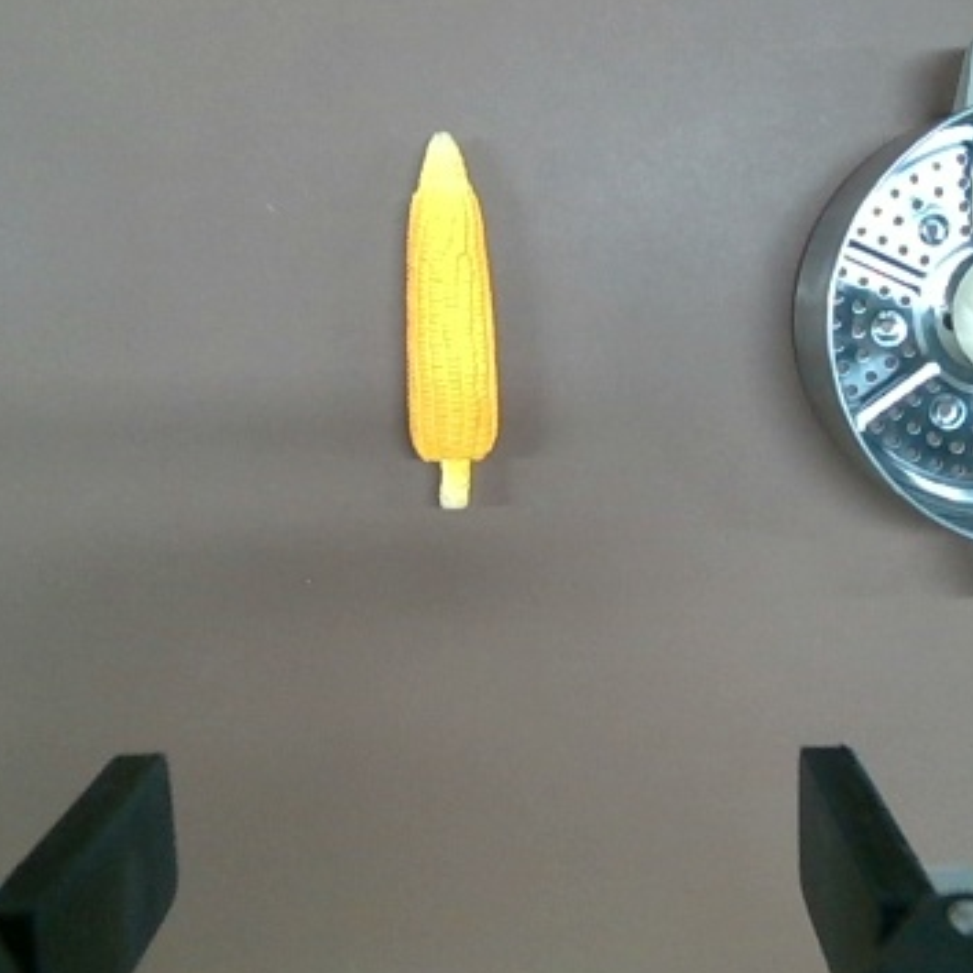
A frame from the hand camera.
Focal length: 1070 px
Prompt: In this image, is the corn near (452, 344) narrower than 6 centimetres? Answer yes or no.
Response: yes

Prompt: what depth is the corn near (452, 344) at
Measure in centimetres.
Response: The depth is 58.5 centimetres.

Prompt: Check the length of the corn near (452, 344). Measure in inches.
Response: It measures roughly 8.3 inches.

